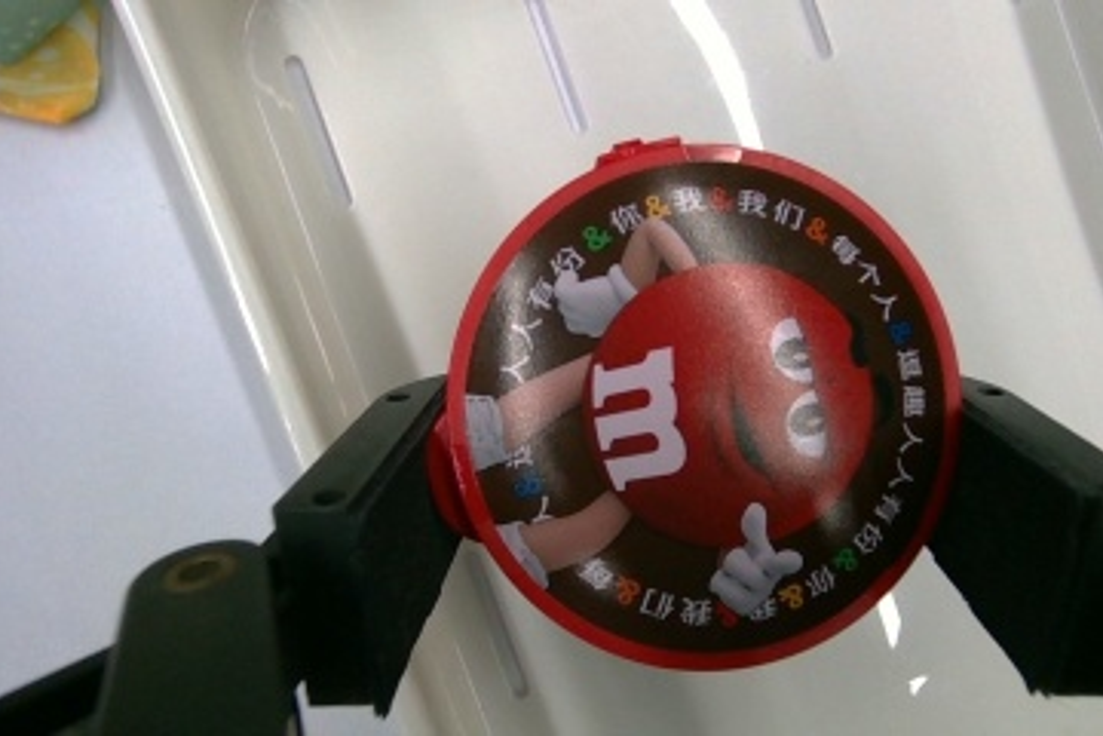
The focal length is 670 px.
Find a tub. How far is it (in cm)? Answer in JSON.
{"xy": [703, 403], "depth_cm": 8.0}
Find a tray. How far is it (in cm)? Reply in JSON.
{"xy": [963, 167], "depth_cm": 16.9}
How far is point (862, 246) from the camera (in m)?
0.083
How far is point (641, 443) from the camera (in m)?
0.080
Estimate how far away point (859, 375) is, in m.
0.083
